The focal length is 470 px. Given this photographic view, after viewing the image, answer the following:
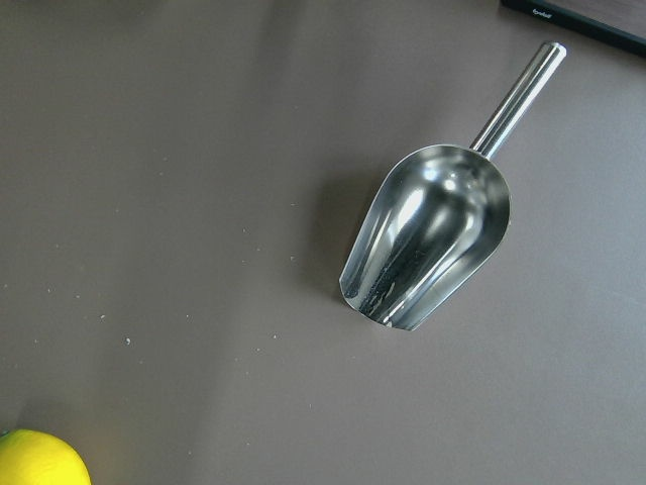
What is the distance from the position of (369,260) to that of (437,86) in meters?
0.152

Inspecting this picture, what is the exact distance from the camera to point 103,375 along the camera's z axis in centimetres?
36.0

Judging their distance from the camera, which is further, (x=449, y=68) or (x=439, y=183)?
(x=449, y=68)

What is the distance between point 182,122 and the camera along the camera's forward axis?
36.5 centimetres

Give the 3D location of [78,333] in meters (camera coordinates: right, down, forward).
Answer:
(-0.189, 0.072, 0.359)

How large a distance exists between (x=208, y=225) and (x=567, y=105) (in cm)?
30.8

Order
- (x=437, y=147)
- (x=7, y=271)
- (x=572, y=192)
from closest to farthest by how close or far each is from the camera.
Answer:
1. (x=437, y=147)
2. (x=7, y=271)
3. (x=572, y=192)

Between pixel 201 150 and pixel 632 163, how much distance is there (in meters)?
0.353

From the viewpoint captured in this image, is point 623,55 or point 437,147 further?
point 623,55

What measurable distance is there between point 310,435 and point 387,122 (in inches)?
10.09

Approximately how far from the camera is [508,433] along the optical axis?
0.378m

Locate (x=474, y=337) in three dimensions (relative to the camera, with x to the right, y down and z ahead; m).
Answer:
(0.122, 0.078, 0.377)

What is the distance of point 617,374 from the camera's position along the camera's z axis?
0.384m

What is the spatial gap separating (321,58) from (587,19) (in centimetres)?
21.7

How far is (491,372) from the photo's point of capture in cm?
37.8

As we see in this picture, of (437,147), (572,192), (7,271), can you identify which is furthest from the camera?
(572,192)

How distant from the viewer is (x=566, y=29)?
0.384 m

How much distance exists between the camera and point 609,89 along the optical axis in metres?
0.386

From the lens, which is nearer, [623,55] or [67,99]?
[67,99]

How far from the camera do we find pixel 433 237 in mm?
353

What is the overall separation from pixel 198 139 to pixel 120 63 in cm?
8.4

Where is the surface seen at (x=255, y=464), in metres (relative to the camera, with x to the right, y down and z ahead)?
(-0.054, 0.175, 0.366)

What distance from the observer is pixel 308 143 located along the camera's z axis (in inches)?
14.60
